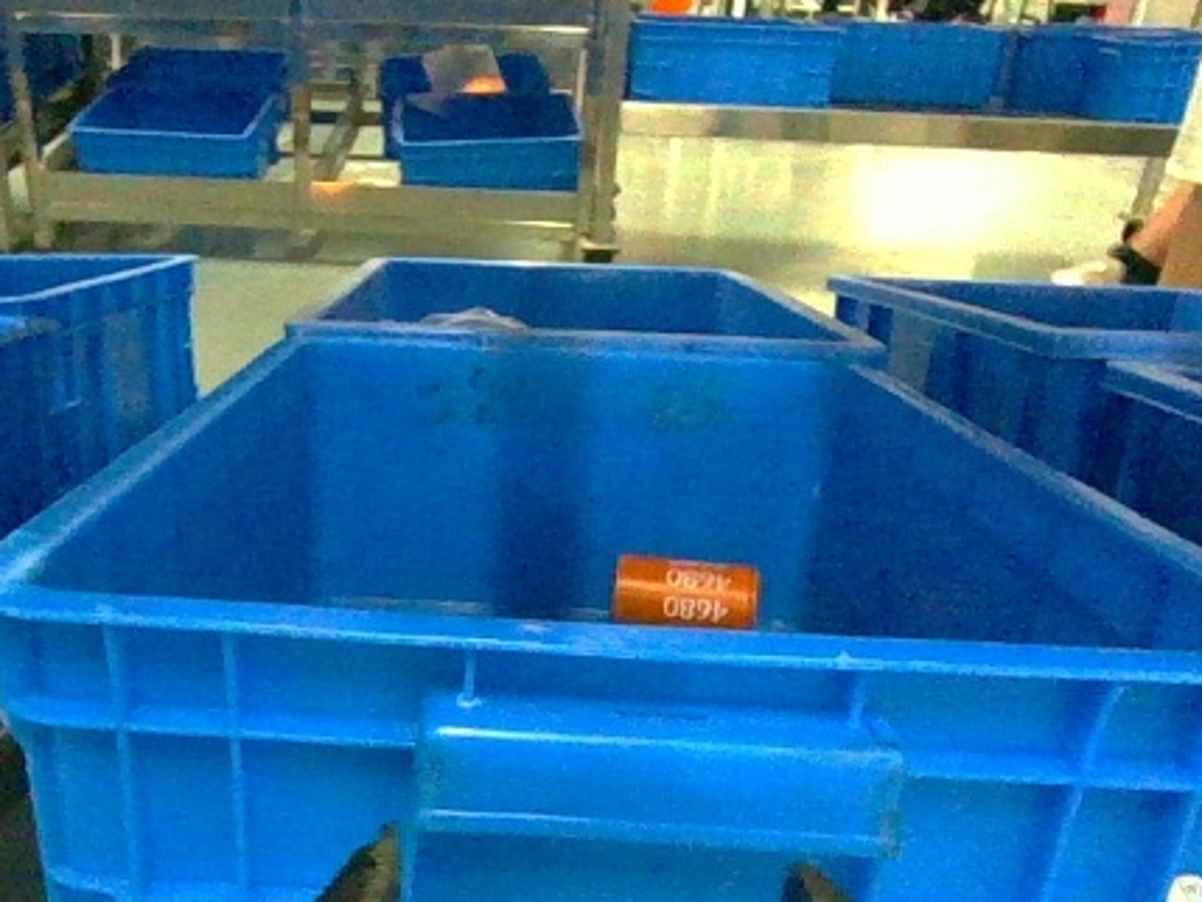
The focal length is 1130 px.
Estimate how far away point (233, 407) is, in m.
0.469
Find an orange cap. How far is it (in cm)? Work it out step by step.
Pixel: (662, 592)
Endpoints: (614, 588), (757, 596)
Size in the image = sqrt((757 - 614)**2 + (596 - 588)**2) = 143 px
Actual size ~ 7.7 cm
Distance = focal length * actual size / size in the image = 1130 * 7.7 / 143 = 60.8 cm
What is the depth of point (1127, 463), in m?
0.622
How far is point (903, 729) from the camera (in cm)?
24.9
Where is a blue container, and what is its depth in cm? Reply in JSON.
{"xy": [245, 628], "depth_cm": 23.9}
